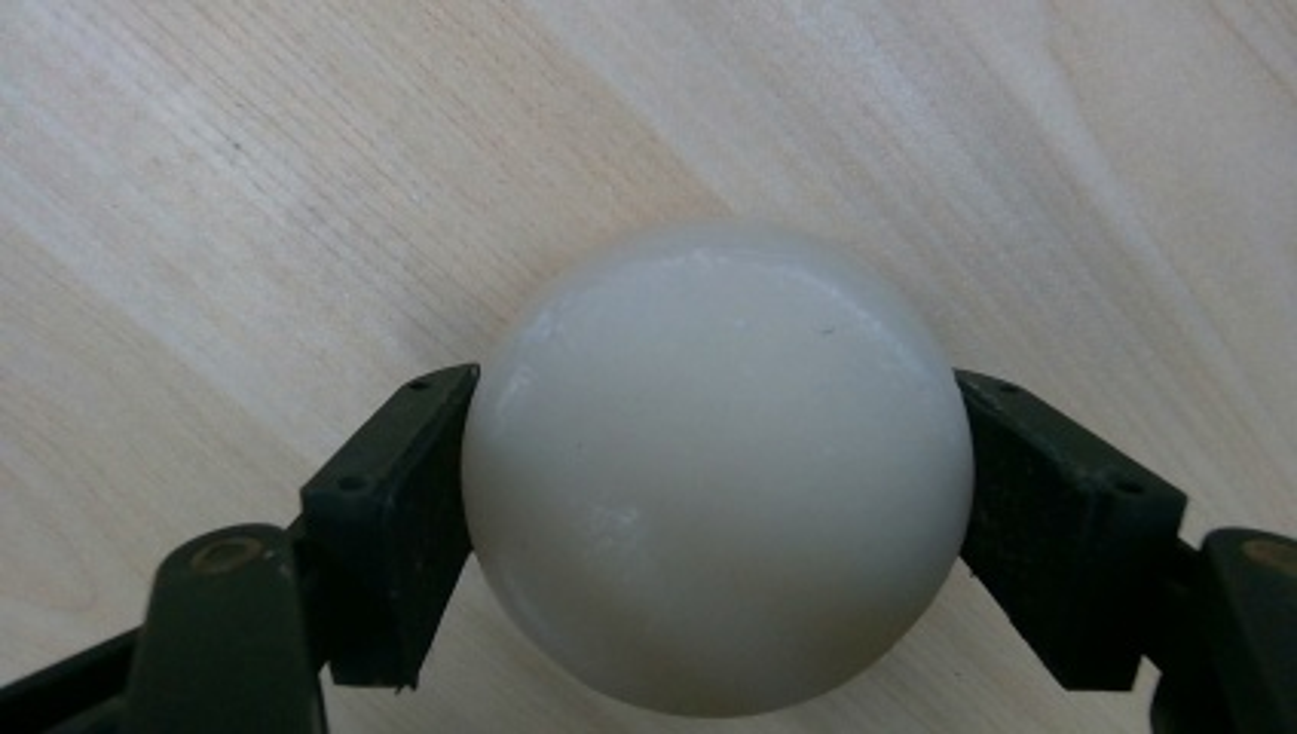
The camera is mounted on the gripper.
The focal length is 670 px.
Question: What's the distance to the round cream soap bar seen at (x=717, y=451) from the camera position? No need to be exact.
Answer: 8 centimetres.

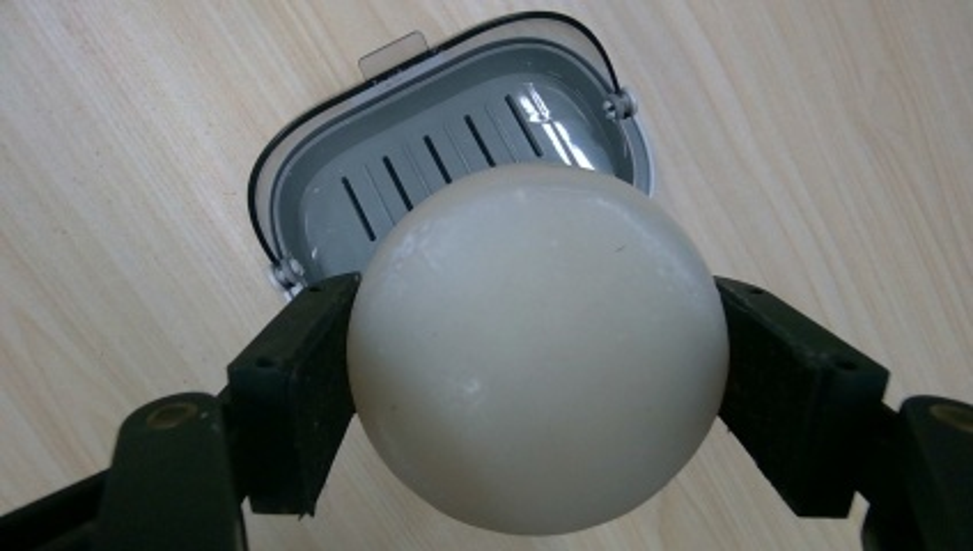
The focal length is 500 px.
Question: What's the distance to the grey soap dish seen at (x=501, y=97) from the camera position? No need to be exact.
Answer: 17 centimetres.

